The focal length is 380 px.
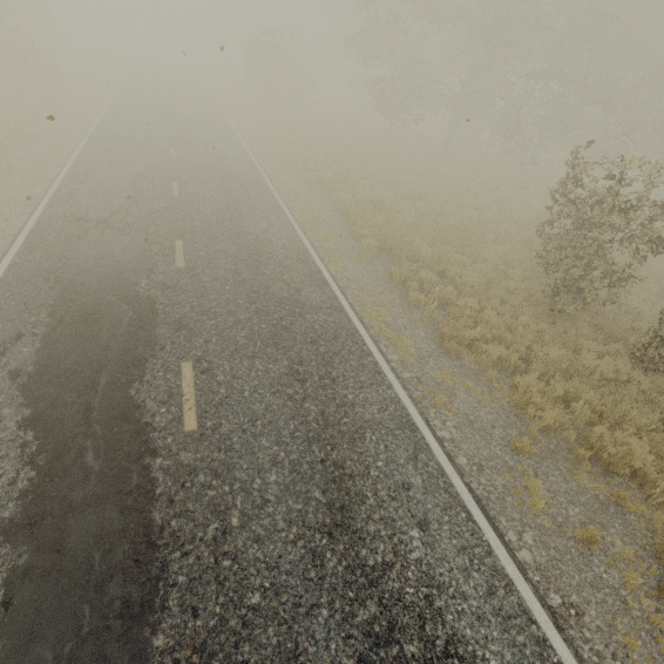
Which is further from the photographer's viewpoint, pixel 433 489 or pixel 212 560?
pixel 433 489

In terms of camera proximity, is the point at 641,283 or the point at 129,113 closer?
the point at 641,283

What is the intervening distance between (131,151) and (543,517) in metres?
19.0

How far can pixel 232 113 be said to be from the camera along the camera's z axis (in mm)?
27891

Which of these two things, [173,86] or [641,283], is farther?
[173,86]

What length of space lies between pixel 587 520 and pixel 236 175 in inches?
624

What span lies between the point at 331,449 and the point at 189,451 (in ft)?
6.61

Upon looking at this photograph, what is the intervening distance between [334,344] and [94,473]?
449cm

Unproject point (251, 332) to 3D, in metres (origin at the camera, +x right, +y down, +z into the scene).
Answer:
(-1.60, 0.01, 7.56)

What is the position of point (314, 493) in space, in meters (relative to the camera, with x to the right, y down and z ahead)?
(-0.22, 2.16, 5.04)

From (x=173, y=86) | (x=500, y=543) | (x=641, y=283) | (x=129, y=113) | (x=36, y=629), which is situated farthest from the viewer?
(x=173, y=86)

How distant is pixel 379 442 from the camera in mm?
5891

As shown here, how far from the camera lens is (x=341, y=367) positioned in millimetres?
7162

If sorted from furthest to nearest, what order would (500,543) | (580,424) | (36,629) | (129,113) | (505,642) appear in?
1. (129,113)
2. (580,424)
3. (500,543)
4. (505,642)
5. (36,629)

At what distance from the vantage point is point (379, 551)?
4569 millimetres

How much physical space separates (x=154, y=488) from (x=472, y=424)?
5182mm

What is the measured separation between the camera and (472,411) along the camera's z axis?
700cm

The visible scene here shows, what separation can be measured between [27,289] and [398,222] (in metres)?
11.2

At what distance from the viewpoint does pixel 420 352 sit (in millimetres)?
8210

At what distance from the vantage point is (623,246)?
8.38 metres

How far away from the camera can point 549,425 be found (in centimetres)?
687

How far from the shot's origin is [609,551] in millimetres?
5185
